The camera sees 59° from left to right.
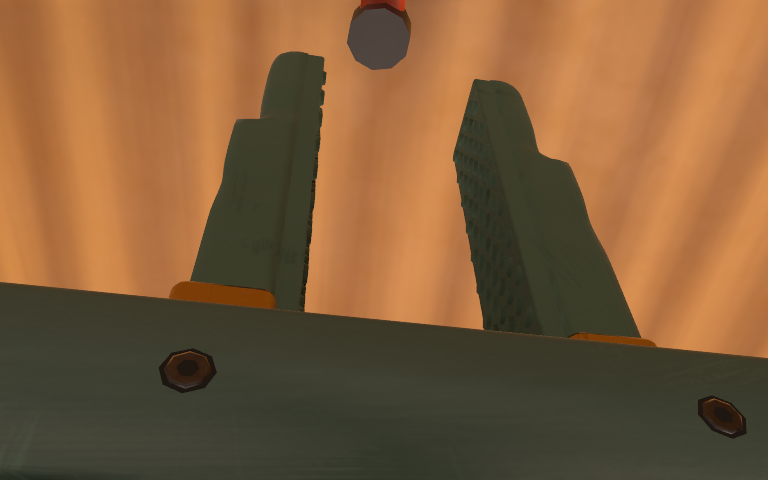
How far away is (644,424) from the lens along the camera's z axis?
2.51 inches

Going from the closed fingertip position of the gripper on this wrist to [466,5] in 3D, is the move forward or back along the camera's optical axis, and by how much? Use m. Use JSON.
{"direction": "forward", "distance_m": 0.100}

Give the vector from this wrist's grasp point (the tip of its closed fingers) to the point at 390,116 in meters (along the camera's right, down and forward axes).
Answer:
(0.001, -0.021, 0.127)

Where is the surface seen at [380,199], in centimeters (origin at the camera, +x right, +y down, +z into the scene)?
(-0.2, -1.8, 29.9)

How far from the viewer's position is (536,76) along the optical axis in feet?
0.86

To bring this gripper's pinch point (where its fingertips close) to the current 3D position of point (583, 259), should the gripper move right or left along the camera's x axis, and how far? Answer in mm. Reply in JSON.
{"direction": "right", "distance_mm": 28}

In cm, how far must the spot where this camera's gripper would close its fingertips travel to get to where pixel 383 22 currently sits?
7.2

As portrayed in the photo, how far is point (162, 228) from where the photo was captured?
314mm

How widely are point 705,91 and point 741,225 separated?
0.07 m

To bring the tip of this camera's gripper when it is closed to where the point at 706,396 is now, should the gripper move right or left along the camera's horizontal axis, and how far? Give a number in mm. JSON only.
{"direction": "right", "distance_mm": 30}

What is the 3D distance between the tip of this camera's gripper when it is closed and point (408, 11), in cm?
11.7

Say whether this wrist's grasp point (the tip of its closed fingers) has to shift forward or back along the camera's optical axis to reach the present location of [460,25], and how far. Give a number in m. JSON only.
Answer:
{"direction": "forward", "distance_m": 0.104}

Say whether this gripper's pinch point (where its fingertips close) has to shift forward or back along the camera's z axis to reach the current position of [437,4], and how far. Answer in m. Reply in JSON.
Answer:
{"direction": "forward", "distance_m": 0.101}

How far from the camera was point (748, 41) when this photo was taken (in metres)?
0.25

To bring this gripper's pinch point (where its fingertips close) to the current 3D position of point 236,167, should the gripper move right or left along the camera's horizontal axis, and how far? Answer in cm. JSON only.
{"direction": "left", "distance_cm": 2.5}

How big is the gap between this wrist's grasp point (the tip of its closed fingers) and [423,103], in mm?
126

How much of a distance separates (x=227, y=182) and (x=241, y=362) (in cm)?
4.7

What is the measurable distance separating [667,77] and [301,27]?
0.14 metres

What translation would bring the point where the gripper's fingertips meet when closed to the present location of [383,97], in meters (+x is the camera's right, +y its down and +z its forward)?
(-0.002, -0.028, 0.122)

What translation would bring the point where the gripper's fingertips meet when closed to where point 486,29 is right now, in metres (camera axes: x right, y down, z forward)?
(0.036, -0.049, 0.105)
